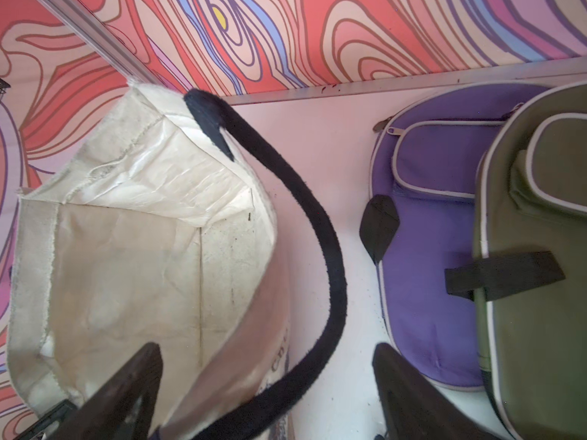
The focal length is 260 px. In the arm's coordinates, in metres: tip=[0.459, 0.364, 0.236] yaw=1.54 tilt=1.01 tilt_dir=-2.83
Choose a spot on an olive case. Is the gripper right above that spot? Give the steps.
Olive case: at (565, 279)
Spot straight below the gripper: (364, 352)
Gap right in the image ≈ 0.159 m
Gap up in the image ≈ 0.047 m
Image right, in the arm's axes = (cos(yaw), sin(yaw)) = (cos(1.54), sin(1.54)) = (0.031, 1.000)
Image up, in the arm's axes = (-sin(yaw), cos(yaw)) = (-1.000, 0.031)
Move = gap right × image right + gap up × image up = 0.159 × (0.031, 1.000) + 0.047 × (-1.000, 0.031) = (-0.042, 0.160) m
Target = tip + move = (0.459, 0.364) + (-0.042, 0.160) = (0.417, 0.524) m
Length of the move = √((-0.042)² + 0.160²) = 0.165 m
Lined up (within 0.02 m)? 0.165 ≥ 0.02, so no
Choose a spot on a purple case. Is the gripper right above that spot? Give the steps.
Purple case: at (427, 240)
Spot straight below the gripper: (364, 352)
Gap right in the image ≈ 0.079 m
Gap up in the image ≈ 0.093 m
Image right, in the arm's axes = (cos(yaw), sin(yaw)) = (cos(1.54), sin(1.54)) = (0.031, 1.000)
Image up, in the arm's axes = (-sin(yaw), cos(yaw)) = (-1.000, 0.031)
Move = gap right × image right + gap up × image up = 0.079 × (0.031, 1.000) + 0.093 × (-1.000, 0.031) = (-0.091, 0.082) m
Target = tip + move = (0.459, 0.364) + (-0.091, 0.082) = (0.368, 0.446) m
Length of the move = √((-0.091)² + 0.082²) = 0.122 m
Lined up (within 0.02 m)? 0.122 ≥ 0.02, so no
